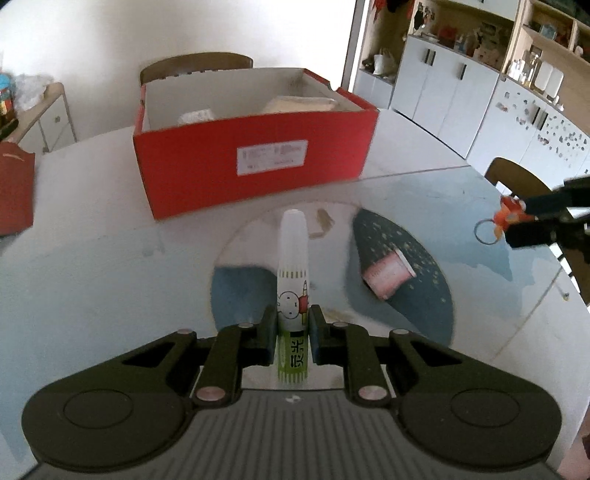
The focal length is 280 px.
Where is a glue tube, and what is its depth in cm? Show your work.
Location: (293, 281)
Edges: (292, 209), (292, 383)
Size in pixels = 383 - 209 = 174 px
Real size: about 9.2 cm
Depth = focal length * real size / size in pixels = 280 * 9.2 / 174 = 14.8 cm
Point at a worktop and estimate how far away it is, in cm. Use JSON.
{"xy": [92, 266], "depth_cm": 23.6}
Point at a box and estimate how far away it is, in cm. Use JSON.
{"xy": [254, 155], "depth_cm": 28.0}
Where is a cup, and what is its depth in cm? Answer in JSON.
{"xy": [387, 275], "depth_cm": 24.2}
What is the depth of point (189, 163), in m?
0.253
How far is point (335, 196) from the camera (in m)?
0.347
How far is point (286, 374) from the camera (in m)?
0.132
